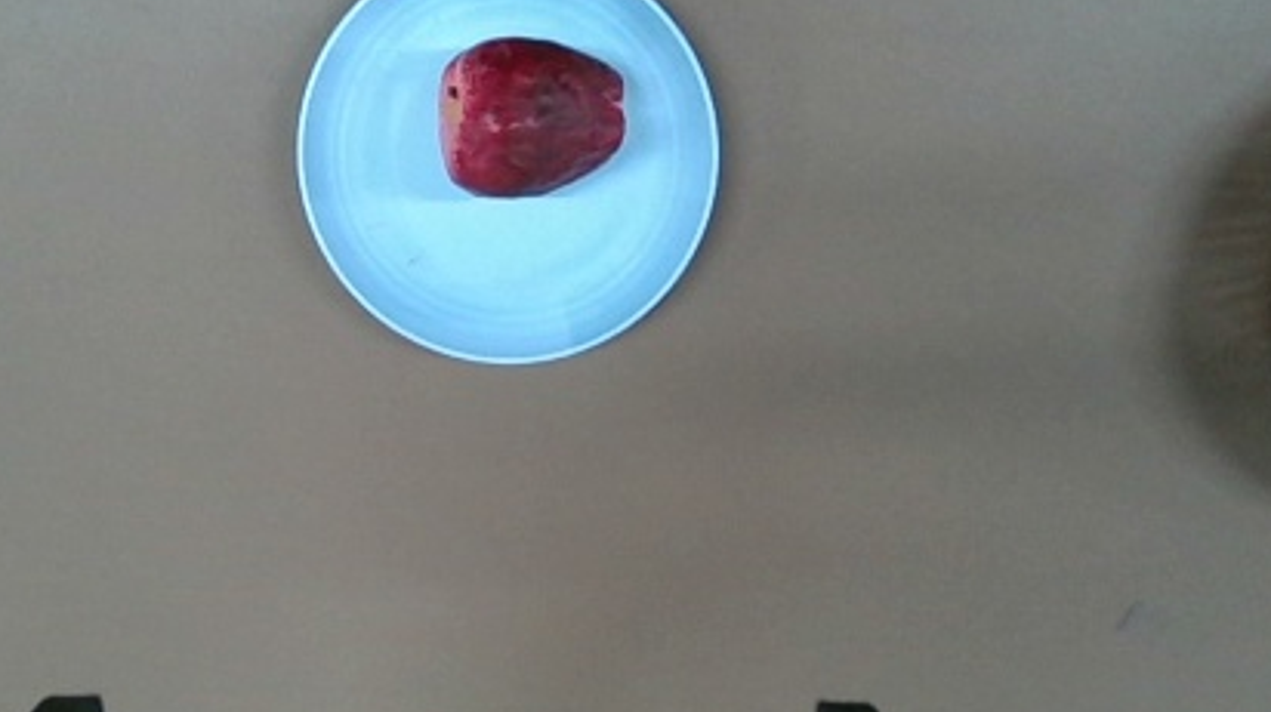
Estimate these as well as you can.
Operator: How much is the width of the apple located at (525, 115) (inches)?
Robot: The real-world width of the apple located at (525, 115) is close to 3.2 in.
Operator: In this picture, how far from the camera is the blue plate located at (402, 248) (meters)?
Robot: The z-distance from the camera to the blue plate located at (402, 248) is 0.593 m.
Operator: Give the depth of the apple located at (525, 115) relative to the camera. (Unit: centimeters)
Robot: Looking through the camera, the apple located at (525, 115) is about 50.8 cm away.
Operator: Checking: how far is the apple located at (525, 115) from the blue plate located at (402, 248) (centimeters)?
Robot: The straight-line distance between the apple located at (525, 115) and the blue plate located at (402, 248) is 11.7 cm.
